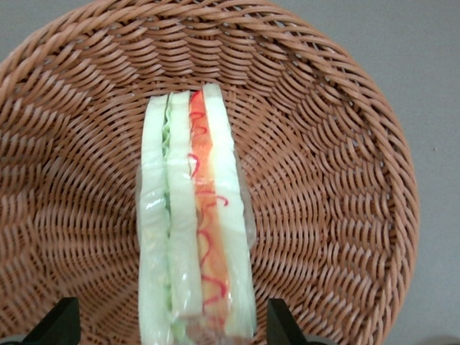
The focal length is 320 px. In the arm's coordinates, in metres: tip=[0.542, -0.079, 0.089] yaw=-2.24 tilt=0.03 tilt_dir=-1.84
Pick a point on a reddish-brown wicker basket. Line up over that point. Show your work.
Reddish-brown wicker basket: pixel (33, 180)
Spot straight below the gripper: (175, 303)
Error right in the picture ≈ -0.103 m
Error up in the picture ≈ 0.058 m
Picture right, in the arm's axes = (cos(yaw), sin(yaw)) = (cos(-2.24), sin(-2.24)) = (-0.620, -0.784)
Picture up, in the arm's axes = (-sin(yaw), cos(yaw)) = (0.784, -0.620)
Move = error right × picture right + error up × picture up = -0.103 × (-0.620, -0.784) + 0.058 × (0.784, -0.620) = (0.109, 0.045) m
New position = tip + move = (0.542, -0.079) + (0.109, 0.045) = (0.651, -0.034) m
Distance to move = √(0.109² + 0.045²) = 0.118 m
Lined up before moving (within 0.02 m)? 0.118 ≥ 0.02, so no
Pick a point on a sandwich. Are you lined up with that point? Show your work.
Sandwich: pixel (193, 223)
Spot straight below the gripper: (175, 303)
Error right in the picture ≈ 0.009 m
Error up in the picture ≈ 0.044 m
Picture right, in the arm's axes = (cos(yaw), sin(yaw)) = (cos(-2.24), sin(-2.24)) = (-0.620, -0.784)
Picture up, in the arm's axes = (-sin(yaw), cos(yaw)) = (0.784, -0.620)
Move = error right × picture right + error up × picture up = 0.009 × (-0.620, -0.784) + 0.044 × (0.784, -0.620) = (0.029, -0.034) m
New position = tip + move = (0.542, -0.079) + (0.029, -0.034) = (0.571, -0.113) m
Distance to move = √(0.029² + (-0.034)²) = 0.045 m
Lined up (within 0.02 m)? 0.045 ≥ 0.02, so no
